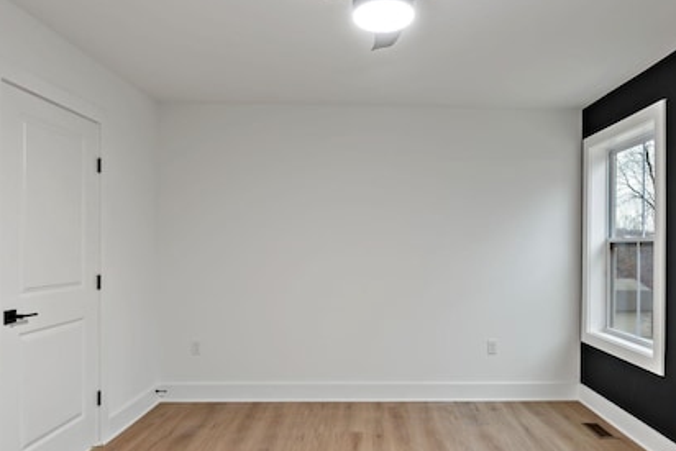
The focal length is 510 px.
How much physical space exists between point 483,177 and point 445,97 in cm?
77

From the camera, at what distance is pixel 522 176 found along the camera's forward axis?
14.2 feet

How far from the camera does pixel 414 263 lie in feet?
14.3

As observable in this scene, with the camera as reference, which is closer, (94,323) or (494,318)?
(94,323)

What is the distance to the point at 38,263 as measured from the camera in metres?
2.93

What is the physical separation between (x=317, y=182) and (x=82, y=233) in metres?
1.82

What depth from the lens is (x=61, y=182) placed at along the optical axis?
316cm

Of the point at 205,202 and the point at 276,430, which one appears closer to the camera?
the point at 276,430

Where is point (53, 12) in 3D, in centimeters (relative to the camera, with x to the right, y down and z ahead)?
(-143, -108, 282)

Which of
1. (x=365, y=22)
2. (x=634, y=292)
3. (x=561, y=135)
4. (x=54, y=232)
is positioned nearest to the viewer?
(x=365, y=22)

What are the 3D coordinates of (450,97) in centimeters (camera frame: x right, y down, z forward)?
(90, -101, 407)

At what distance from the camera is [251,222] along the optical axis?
14.6ft

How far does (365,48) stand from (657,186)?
201 cm

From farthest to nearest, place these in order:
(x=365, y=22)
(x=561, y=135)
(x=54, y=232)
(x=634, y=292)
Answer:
(x=561, y=135) → (x=634, y=292) → (x=54, y=232) → (x=365, y=22)

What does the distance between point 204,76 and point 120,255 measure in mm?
1411

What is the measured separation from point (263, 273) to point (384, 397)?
1.48 metres

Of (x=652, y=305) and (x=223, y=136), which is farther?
(x=223, y=136)

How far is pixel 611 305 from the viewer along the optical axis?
404 centimetres

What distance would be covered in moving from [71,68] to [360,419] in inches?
119

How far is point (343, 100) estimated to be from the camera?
428cm

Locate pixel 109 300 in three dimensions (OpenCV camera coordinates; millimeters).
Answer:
(-1548, 522, 3648)

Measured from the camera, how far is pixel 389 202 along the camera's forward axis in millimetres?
4394

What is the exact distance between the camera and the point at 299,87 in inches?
155
